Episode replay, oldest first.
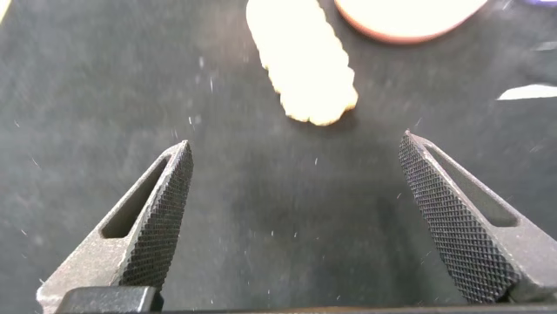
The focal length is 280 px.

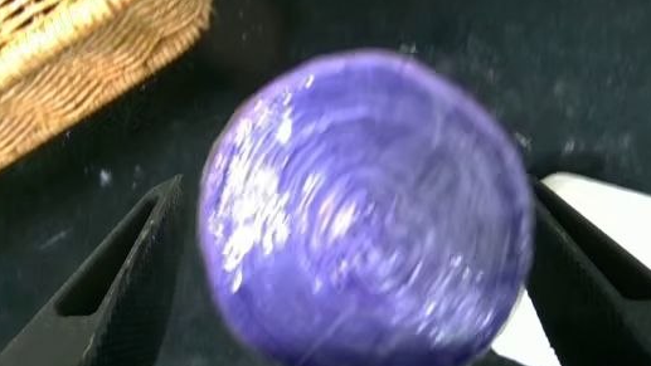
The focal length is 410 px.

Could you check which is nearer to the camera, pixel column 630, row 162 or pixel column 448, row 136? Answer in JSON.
{"answer": "pixel column 448, row 136"}

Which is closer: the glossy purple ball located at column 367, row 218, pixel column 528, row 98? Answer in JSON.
{"answer": "glossy purple ball located at column 367, row 218"}

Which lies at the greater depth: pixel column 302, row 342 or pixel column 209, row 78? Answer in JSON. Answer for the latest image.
{"answer": "pixel column 209, row 78"}

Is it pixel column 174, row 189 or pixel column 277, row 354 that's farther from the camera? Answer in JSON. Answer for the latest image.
{"answer": "pixel column 174, row 189"}

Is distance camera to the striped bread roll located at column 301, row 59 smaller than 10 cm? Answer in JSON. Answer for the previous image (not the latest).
{"answer": false}

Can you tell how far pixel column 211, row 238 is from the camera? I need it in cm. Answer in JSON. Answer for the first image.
{"answer_cm": 19.8}

